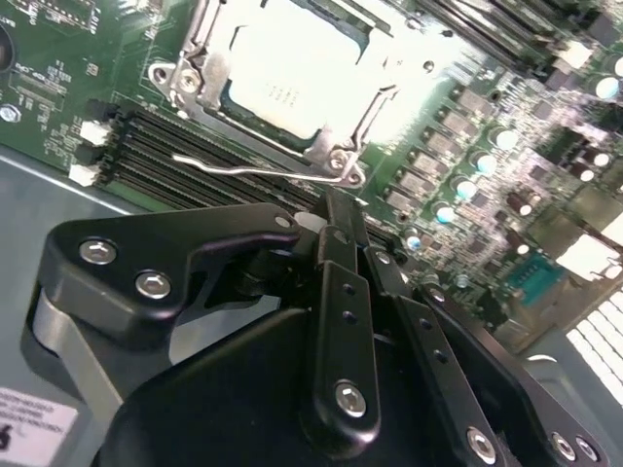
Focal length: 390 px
Which sits closer to the camera, point (508, 194) or point (104, 407), in this frame? Answer in a sentence.

Comparing point (508, 194) and point (104, 407), the smaller distance from the camera belongs to point (104, 407).

Okay, how far behind point (85, 232) does point (56, 56) sit? [mm] Answer in a sentence.

Subtracting the depth of point (85, 232) from that of point (56, 56) gives 83 mm.

Length of the straight line joining point (332, 406) and point (56, 56)? [mm] Answer in a sentence.

The straight-line distance between point (332, 406) and point (56, 56) is 175 mm.

distance from camera to point (361, 388)? [mm] Answer in a sentence.

Point (361, 388) appears at a camera distance of 66 mm.

What is the distance between the camera and point (150, 365)? [mm] Answer in a sentence.

Point (150, 365) lies at roughly 68 mm from the camera.

